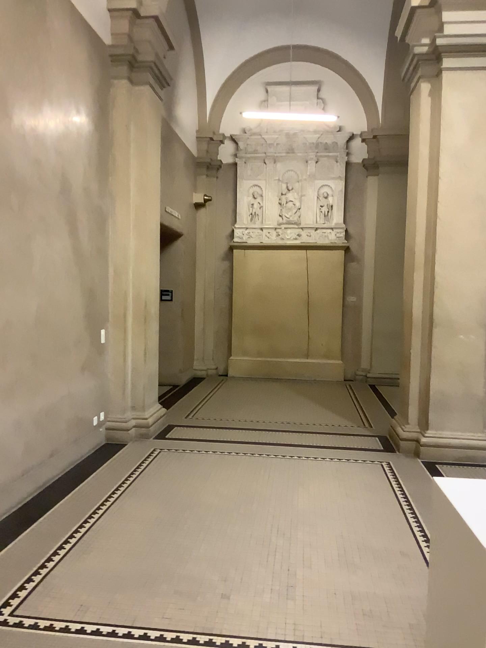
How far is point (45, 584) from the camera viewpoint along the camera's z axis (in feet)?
9.70

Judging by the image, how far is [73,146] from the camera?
4984 mm

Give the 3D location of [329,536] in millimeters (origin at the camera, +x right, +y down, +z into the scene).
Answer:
(583, 1470, 3596)

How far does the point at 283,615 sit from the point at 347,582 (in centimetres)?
49

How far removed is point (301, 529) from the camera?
3695mm

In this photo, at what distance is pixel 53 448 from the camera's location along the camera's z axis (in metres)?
4.68

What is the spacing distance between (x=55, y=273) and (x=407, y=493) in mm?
3470

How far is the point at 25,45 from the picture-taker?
13.2 ft

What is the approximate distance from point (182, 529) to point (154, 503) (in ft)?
1.57

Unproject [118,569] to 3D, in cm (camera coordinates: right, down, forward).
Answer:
(-71, 146, 311)

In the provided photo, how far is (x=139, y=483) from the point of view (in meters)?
4.45

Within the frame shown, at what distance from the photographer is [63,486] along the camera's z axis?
435cm

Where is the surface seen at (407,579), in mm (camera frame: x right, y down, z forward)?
(953, 1512, 3094)

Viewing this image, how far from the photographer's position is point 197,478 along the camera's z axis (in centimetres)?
460

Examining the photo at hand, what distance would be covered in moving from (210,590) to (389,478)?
2341mm

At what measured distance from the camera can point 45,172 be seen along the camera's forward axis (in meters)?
4.43
